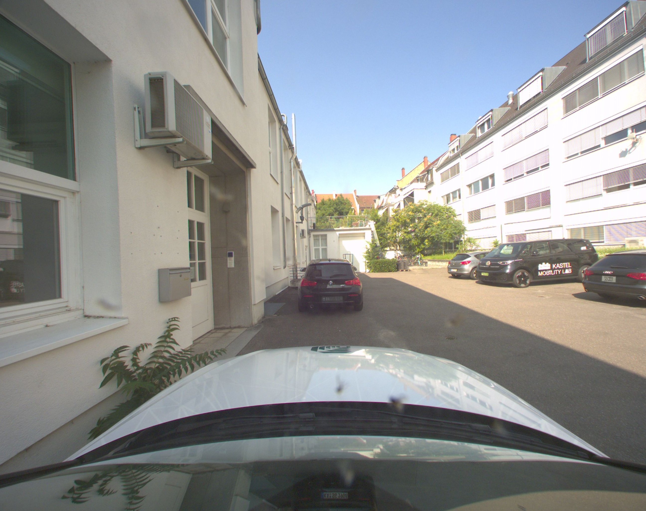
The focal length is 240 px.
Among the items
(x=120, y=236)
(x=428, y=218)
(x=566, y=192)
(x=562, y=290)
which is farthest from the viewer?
(x=428, y=218)

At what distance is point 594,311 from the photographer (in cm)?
576

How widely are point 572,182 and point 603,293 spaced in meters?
15.0

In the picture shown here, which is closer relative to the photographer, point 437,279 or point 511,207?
point 437,279

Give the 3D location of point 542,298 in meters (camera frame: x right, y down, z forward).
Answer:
(6.83, 1.38, 7.68)

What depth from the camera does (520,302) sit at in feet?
23.2

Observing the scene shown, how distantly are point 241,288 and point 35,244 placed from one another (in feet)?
10.8

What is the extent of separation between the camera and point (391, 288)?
33.4ft

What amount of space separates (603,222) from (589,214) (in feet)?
3.13

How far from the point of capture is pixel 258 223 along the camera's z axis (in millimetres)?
5732

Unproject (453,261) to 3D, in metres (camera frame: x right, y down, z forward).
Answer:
(7.04, 0.43, 13.52)

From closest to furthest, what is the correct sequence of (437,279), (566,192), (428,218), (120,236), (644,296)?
(120,236)
(644,296)
(437,279)
(566,192)
(428,218)

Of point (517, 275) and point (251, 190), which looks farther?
point (517, 275)

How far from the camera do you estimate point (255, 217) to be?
5.52 m

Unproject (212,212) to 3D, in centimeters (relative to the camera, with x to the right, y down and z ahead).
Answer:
(-246, -87, 517)

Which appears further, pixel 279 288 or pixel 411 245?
pixel 411 245

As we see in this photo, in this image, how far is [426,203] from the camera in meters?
29.1

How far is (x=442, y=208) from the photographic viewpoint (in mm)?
28165

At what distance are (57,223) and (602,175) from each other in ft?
78.2

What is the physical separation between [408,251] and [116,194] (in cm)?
3359

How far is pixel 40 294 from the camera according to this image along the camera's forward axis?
226cm

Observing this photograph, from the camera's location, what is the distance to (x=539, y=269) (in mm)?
9739

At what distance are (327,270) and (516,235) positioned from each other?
74.6ft
